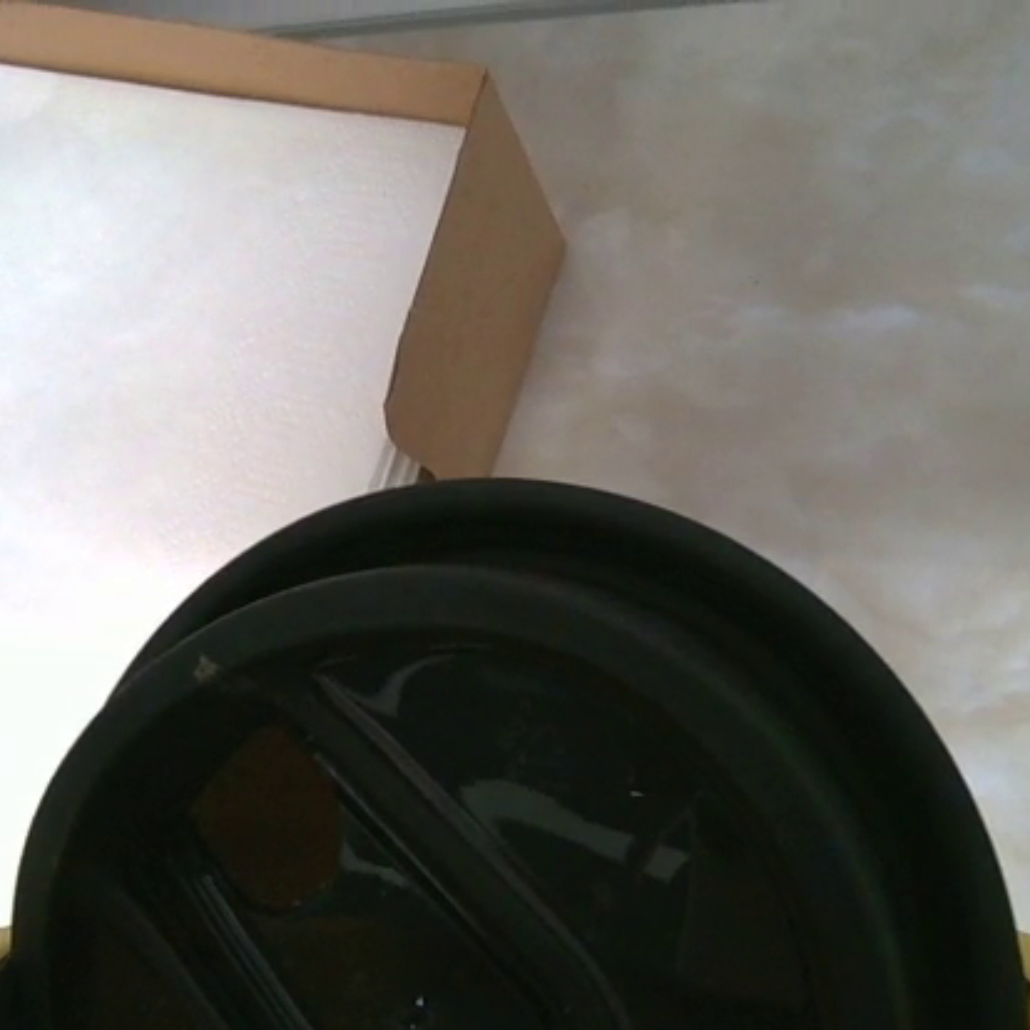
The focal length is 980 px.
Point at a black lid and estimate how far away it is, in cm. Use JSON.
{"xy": [503, 844], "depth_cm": 7.3}
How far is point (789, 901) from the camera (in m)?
0.066
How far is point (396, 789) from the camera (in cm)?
7.3
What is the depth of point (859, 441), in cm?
18.8
